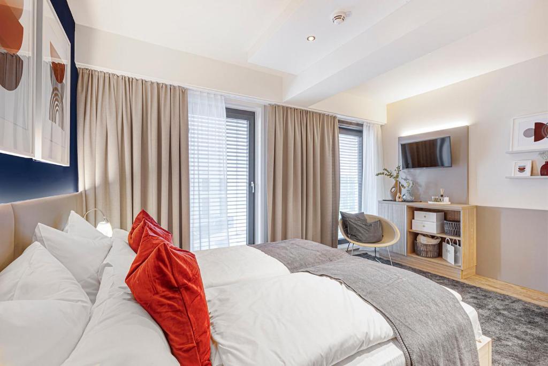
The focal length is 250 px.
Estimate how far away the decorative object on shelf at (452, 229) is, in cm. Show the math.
Opposite edges: (443, 228), (460, 228)
Real size ≈ 22.3 cm
Apparent size = 460 - 443 = 17 px
Depth = focal length · real size / apparent size = 250 · 22.3 / 17 = 327.9 cm
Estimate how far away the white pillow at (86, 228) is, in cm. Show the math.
Opposite edges: (70, 211), (107, 238)
Real size ≈ 28.2 cm
Apparent size = √((107 - 70)² + (238 - 211)²) = 46 px
Depth = focal length · real size / apparent size = 250 · 28.2 / 46 = 153.3 cm
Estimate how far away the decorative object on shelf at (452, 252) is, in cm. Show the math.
Opposite edges: (451, 239), (451, 264)
Real size ≈ 33.9 cm
Apparent size = 264 - 239 = 25 px
Depth = focal length · real size / apparent size = 250 · 33.9 / 25 = 339.0 cm
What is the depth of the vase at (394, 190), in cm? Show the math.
Opposite edges: (394, 181), (394, 201)
Real size ≈ 34.4 cm
Apparent size = 201 - 181 = 20 px
Depth = focal length · real size / apparent size = 250 · 34.4 / 20 = 430.0 cm
